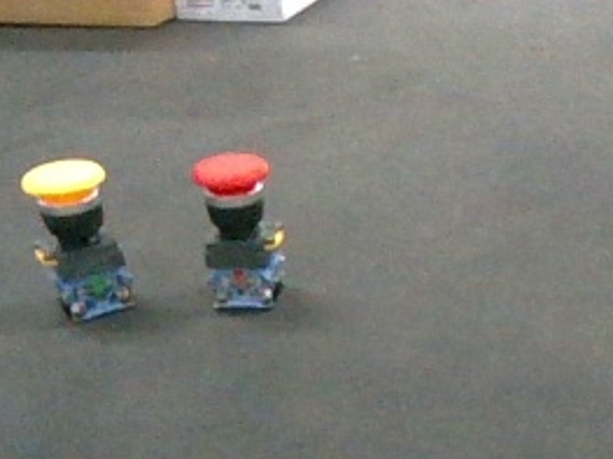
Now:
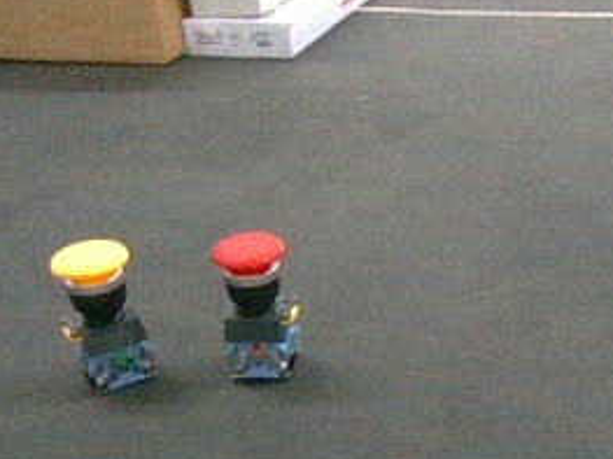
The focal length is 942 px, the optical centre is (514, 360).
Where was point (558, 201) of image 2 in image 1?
[554, 149]
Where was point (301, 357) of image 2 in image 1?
[287, 288]
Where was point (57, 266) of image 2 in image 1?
[29, 186]
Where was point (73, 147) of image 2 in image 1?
[57, 101]
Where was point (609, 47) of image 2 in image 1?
[606, 14]
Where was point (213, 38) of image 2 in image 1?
[203, 1]
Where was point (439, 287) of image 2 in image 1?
[431, 226]
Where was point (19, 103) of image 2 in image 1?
[4, 61]
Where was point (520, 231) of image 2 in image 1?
[516, 176]
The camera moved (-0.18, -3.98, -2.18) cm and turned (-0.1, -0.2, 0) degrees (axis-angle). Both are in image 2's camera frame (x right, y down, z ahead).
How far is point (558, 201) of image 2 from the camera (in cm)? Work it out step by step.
In image 1: (554, 149)
Lens distortion: small
Without the rotation = (554, 149) rotated by (0.1, 0.2, 0) degrees = (557, 147)
Shift in y = 147 − 201 = -54 px
Pixels from centre = 147 − 360 = -213 px
Depth = (focal length × move down − pixels from centre × move ahead) / shift = (942 × (-3.98) − (-213) × (-2.18)) / (-54) = (-3749.16 − 464.34) / (-54) = -4213.5 / (-54) = 78.0 cm
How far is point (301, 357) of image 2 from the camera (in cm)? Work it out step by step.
In image 1: (287, 288)
Lens distortion: small
Without the rotation = (287, 288) rotated by (0.1, 0.2, 0) degrees = (290, 286)
Shift in y = 286 − 357 = -71 px
Pixels from centre = 286 − 360 = -74 px
Depth = (focal length × move down − pixels from centre × move ahead) / shift = (942 × (-3.98) − (-74) × (-2.18)) / (-71) = (-3749.16 − 161.32) / (-71) = -3910.48 / (-71) = 55.1 cm
